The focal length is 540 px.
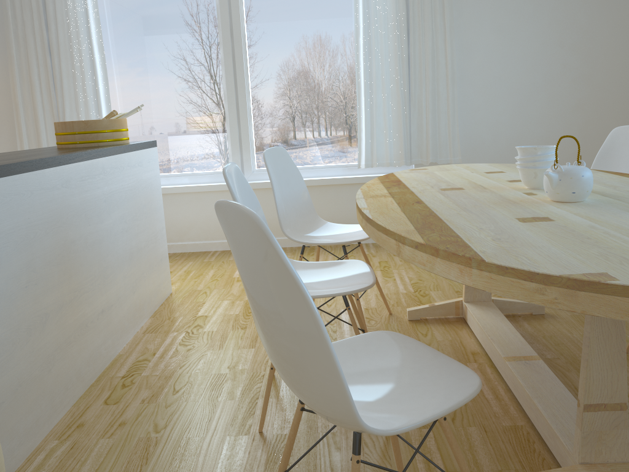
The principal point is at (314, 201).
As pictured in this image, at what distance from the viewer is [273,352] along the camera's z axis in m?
1.11

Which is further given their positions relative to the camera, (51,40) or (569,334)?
(51,40)

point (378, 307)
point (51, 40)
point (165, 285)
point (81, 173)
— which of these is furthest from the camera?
point (51, 40)

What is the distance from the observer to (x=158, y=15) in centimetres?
423

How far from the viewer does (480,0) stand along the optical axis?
4054mm

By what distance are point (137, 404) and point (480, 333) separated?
4.77 feet

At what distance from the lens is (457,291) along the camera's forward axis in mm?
3113

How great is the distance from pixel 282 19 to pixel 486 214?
3062 millimetres

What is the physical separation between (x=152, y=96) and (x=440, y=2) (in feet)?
7.64

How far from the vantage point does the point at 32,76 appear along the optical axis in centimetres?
415

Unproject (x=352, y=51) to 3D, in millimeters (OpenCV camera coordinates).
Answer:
(299, -1169, 4229)

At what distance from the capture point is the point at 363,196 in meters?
2.10

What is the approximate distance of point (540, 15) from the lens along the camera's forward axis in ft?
13.3

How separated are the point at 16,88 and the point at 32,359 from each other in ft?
9.96

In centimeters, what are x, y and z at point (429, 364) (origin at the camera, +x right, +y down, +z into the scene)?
(27, 38, 126)

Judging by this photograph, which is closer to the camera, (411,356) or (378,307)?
(411,356)

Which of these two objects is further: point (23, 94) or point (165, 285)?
point (23, 94)

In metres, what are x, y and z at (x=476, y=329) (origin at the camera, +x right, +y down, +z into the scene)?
(0.73, 0.58, 2.45)

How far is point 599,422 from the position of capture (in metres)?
1.42

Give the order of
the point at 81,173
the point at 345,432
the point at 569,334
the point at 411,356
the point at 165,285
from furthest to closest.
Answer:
the point at 165,285 > the point at 569,334 > the point at 81,173 > the point at 345,432 > the point at 411,356

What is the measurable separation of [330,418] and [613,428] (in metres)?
0.88

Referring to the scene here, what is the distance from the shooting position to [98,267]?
2.38 meters

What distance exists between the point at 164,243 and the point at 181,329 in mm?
695
